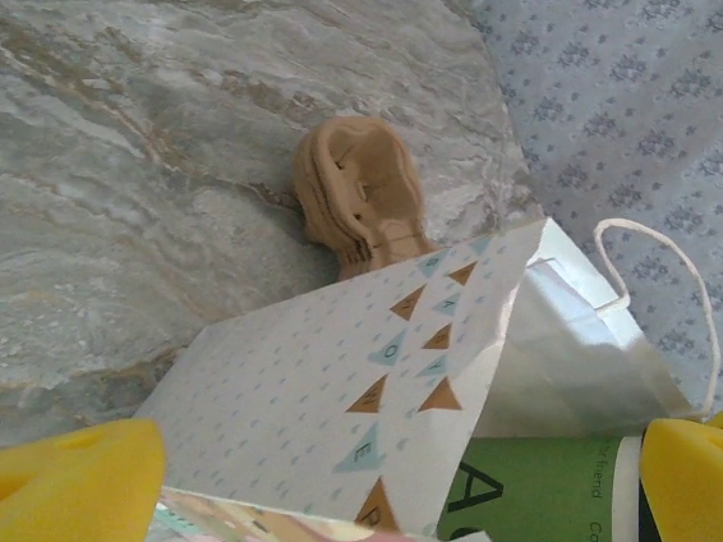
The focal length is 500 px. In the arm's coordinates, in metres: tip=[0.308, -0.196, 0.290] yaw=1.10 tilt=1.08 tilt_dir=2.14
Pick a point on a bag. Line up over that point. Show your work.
Bag: pixel (332, 402)
Spot straight below the gripper: (69, 467)
Gap right in the picture ≈ 0.031 m
Gap up in the picture ≈ 0.018 m
Picture right, in the arm's axes = (cos(yaw), sin(yaw)) = (cos(1.10), sin(1.10)) = (0.454, 0.891)
Picture up, in the arm's axes = (-sin(yaw), cos(yaw)) = (-0.891, 0.454)
Move = gap right × picture right + gap up × picture up = 0.031 × (0.454, 0.891) + 0.018 × (-0.891, 0.454) = (-0.002, 0.036) m
Goal = tip + move = (0.308, -0.196) + (-0.002, 0.036) = (0.306, -0.160) m
Distance to move = √((-0.002)² + 0.036²) = 0.036 m
Lined up to begin with (within 0.02 m)? 0.036 ≥ 0.02, so no
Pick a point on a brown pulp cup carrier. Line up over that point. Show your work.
Brown pulp cup carrier: pixel (355, 175)
Spot straight below the gripper: (69, 467)
Gap right in the picture ≈ 0.163 m
Gap up in the picture ≈ 0.246 m
Picture right, in the arm's axes = (cos(yaw), sin(yaw)) = (cos(1.10), sin(1.10)) = (0.454, 0.891)
Picture up, in the arm's axes = (-sin(yaw), cos(yaw)) = (-0.891, 0.454)
Move = gap right × picture right + gap up × picture up = 0.163 × (0.454, 0.891) + 0.246 × (-0.891, 0.454) = (-0.145, 0.257) m
Goal = tip + move = (0.308, -0.196) + (-0.145, 0.257) = (0.163, 0.061) m
Distance to move = √((-0.145)² + 0.257²) = 0.295 m
Lined up to begin with (within 0.02 m)? 0.295 ≥ 0.02, so no
